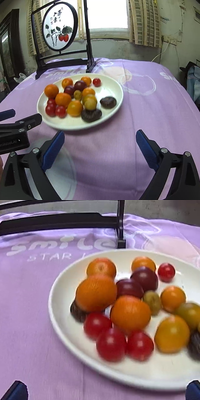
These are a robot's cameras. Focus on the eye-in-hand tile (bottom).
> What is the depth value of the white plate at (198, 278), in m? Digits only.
0.293
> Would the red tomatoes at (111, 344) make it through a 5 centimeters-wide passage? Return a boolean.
True
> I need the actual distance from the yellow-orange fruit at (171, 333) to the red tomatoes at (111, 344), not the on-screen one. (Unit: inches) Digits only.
2.5
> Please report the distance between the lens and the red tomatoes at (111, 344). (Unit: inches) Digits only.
7.2
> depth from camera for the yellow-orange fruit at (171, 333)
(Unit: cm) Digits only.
19.2
